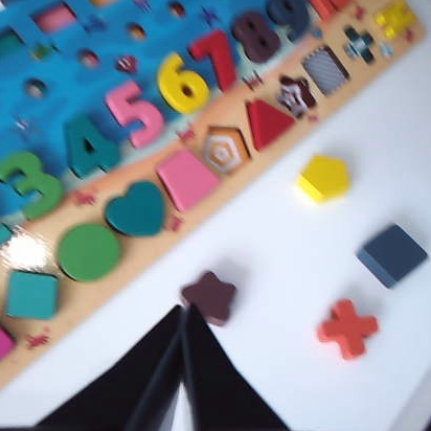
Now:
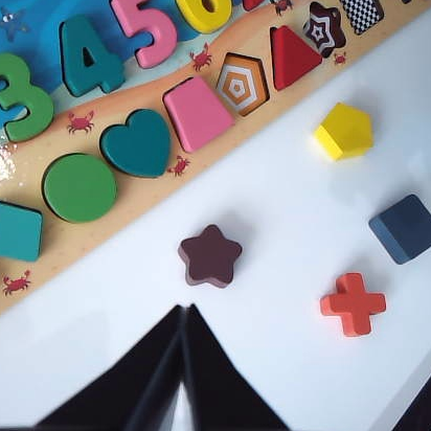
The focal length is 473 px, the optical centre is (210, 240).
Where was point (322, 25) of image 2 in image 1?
[293, 93]
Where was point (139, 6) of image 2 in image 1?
[129, 101]
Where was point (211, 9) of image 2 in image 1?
[191, 95]
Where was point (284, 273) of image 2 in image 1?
[279, 309]
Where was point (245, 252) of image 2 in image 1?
[241, 292]
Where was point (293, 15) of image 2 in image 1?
[265, 89]
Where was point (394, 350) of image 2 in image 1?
[397, 372]
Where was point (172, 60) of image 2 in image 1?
[161, 139]
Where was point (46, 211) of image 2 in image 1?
[60, 275]
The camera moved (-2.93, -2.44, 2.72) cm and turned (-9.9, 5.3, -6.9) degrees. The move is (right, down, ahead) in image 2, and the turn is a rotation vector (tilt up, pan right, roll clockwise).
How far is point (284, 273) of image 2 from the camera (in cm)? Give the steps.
Same point in image 1: (279, 309)
Lens distortion: small
Corrected for the turn = (279, 309) rotated by (9.9, -5.3, 6.9) degrees = (231, 232)
Disparity in x = 231 - 284 = -53 px
Pixels from centre = 231 - 210 = 21 px
Depth = (focal length * move right - pixels from centre * move ahead) / disparity = (473 * (-2.93) - 21 * 2.72) / (-53) = (-1385.89 - 57.12) / (-53) = -1443.01 / (-53) = 27.2 cm
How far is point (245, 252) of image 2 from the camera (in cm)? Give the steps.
Same point in image 1: (241, 292)
Lens distortion: small
Corrected for the turn = (241, 292) rotated by (9.9, -5.3, 6.9) degrees = (196, 211)
Disparity in x = 196 - 245 = -49 px
Pixels from centre = 196 - 210 = -14 px
Depth = (focal length * move right - pixels from centre * move ahead) / disparity = (473 * (-2.93) - (-14) * 2.72) / (-49) = (-1385.89 - (-38.08)) / (-49) = -1347.81 / (-49) = 27.5 cm
